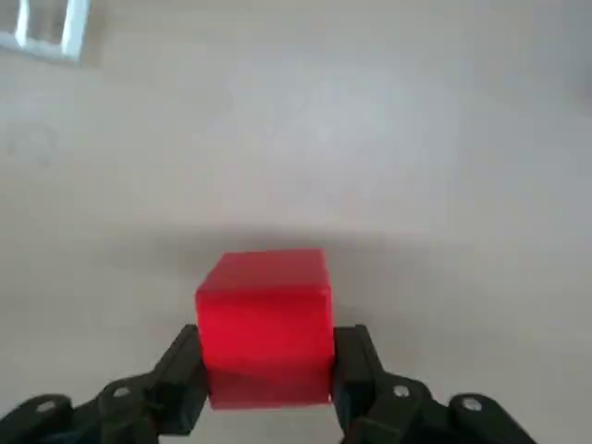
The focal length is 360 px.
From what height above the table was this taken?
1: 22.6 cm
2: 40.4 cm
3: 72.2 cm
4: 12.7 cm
1: 22.6 cm
